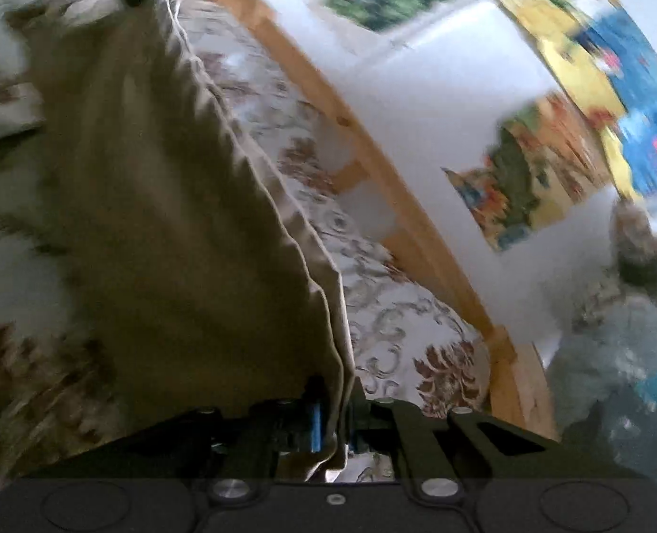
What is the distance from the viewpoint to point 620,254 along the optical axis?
1.670ft

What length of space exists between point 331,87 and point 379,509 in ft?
2.741

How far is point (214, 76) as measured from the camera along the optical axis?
57.8 centimetres

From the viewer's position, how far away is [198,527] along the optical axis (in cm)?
4.1

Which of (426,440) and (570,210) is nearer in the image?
(426,440)

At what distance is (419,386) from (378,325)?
12.7 centimetres

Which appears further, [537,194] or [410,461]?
[537,194]

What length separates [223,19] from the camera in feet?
1.993

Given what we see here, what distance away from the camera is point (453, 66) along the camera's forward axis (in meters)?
0.705

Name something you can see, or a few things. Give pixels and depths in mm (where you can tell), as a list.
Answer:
- khaki garment (166, 239)
- wooden rail (380, 163): 761 mm

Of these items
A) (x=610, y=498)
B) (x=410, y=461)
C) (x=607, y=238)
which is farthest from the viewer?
(x=607, y=238)

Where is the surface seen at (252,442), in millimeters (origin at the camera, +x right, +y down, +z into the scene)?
(-17, 38, 69)

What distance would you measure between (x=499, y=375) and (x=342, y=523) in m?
0.764

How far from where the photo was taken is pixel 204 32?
0.549 meters

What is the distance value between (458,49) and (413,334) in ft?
2.181

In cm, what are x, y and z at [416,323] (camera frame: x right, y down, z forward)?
(16.1, 10.4, 63.3)

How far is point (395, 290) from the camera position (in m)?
0.677

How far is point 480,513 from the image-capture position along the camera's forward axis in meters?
0.043
